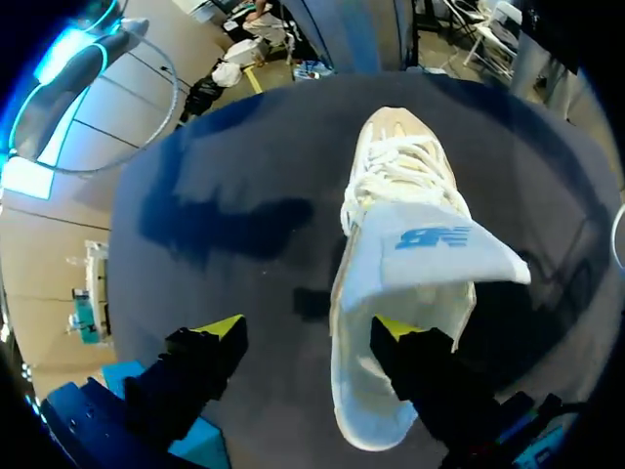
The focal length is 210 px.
Prompt: Which is further off, the surface at x=350, y=139 or the surface at x=270, y=74?
Response: Between the surface at x=350, y=139 and the surface at x=270, y=74, the one lying at greater depth is the surface at x=270, y=74.

Prompt: Which sits further from the lens, the surface at x=249, y=71 or the surface at x=306, y=106?
Response: Comparing the surface at x=306, y=106 with the surface at x=249, y=71, the object at greater depth is the surface at x=249, y=71.

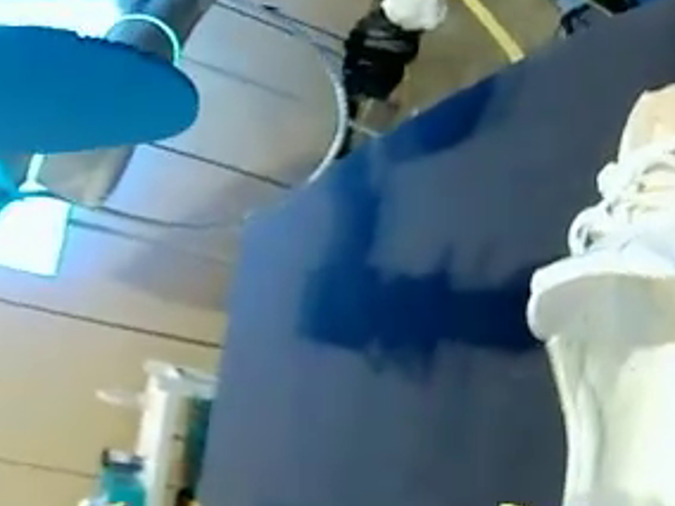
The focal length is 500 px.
Prompt: Which is further off, the surface at x=467, y=167 or the surface at x=317, y=383?
Response: Between the surface at x=467, y=167 and the surface at x=317, y=383, the one lying at greater depth is the surface at x=317, y=383.

Prompt: Which sits further from the lens, the surface at x=60, y=326 or the surface at x=597, y=43?
Response: Comparing the surface at x=597, y=43 with the surface at x=60, y=326, the object at greater depth is the surface at x=60, y=326.

